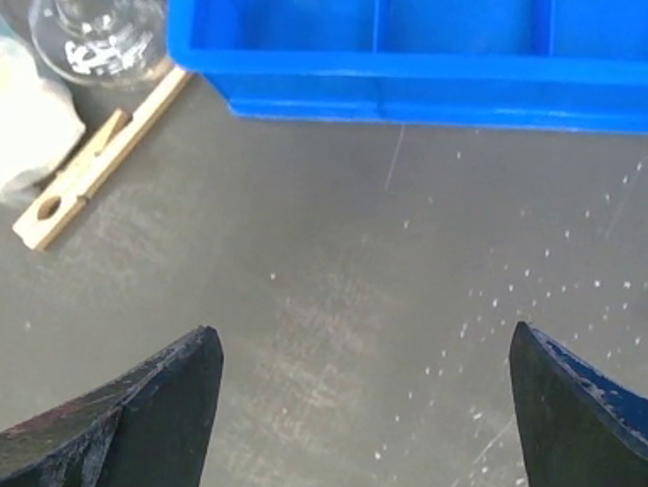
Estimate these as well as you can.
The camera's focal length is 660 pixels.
Question: Let me know the depth of the point at x=115, y=219. (in cm) A rough figure will do. Write numbers in words.
Answer: thirty-nine centimetres

Question: Please tell me the depth of the point at x=0, y=438 as seen from the camera. (in cm) A rough figure will do. Write numbers in words.
Answer: nine centimetres

Question: I'm trying to figure out if the point at x=470, y=371 or the point at x=15, y=474 is closer to the camera. Which?
Answer: the point at x=15, y=474

Question: Range to the point at x=310, y=71, in cm? A rough figure will do. Write numbers in words.
Answer: twenty-nine centimetres

Question: Please give distance of the point at x=209, y=319 from the point at x=569, y=37. (in cm) A rough figure will do. Write numbers in words.
Answer: twenty-five centimetres

Question: What is the distance between the camera and the point at x=569, y=37, in cm? A rough figure will do. Write numbers in words.
Answer: thirty-six centimetres

Question: i need the depth for the point at x=209, y=319
(in cm) A rough figure will do. Write numbers in words.
Answer: thirty-seven centimetres

